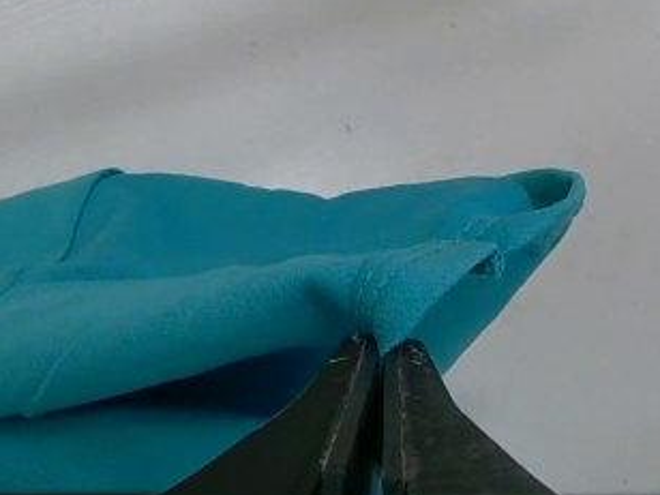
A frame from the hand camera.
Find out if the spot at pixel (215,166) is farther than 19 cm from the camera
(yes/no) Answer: yes
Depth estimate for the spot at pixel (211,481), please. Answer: 8.5 cm
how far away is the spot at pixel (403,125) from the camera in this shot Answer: 38.5 cm
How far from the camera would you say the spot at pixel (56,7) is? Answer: 37.6 cm
